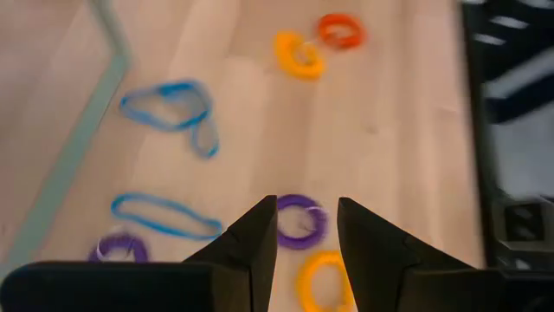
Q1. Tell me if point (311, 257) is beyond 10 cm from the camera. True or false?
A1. True

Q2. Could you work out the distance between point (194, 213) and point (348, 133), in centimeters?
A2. 16.5

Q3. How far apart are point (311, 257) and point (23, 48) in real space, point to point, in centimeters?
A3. 30.4

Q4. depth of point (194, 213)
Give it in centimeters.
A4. 22.6

